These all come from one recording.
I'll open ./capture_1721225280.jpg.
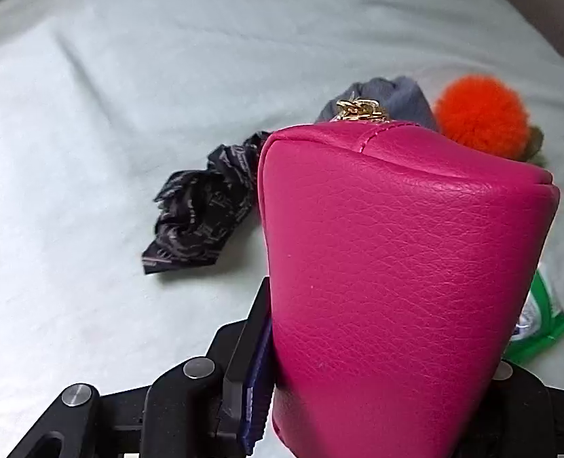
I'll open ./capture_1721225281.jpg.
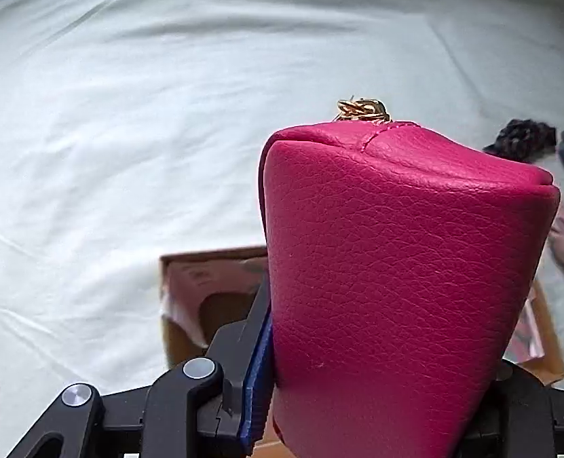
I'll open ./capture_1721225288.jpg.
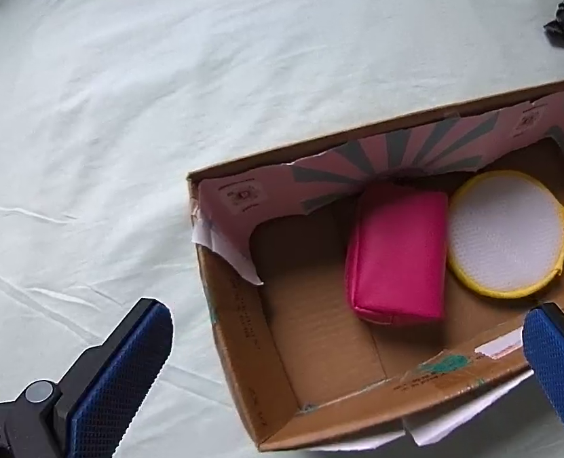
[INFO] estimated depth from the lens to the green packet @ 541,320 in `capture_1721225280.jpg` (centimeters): 23.0
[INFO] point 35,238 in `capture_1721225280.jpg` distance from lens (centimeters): 26.6
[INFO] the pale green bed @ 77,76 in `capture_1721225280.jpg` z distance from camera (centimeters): 29.7
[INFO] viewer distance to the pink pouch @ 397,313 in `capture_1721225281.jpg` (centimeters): 6.7
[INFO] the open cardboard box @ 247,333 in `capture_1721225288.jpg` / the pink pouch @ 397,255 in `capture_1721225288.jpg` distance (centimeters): 11.2
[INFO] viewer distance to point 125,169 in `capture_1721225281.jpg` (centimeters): 43.8
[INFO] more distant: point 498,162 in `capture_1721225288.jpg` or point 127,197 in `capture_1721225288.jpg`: point 127,197 in `capture_1721225288.jpg`
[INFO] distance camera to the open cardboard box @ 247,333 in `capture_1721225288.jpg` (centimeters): 25.8
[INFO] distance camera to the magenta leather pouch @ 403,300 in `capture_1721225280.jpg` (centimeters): 6.5
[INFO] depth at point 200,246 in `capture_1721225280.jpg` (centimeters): 25.2
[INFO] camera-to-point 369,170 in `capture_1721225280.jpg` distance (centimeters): 6.3
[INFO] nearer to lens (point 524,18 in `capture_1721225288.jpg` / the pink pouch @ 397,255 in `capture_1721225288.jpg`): pink pouch @ 397,255 in `capture_1721225288.jpg`
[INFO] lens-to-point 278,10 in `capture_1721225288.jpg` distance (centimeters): 39.7
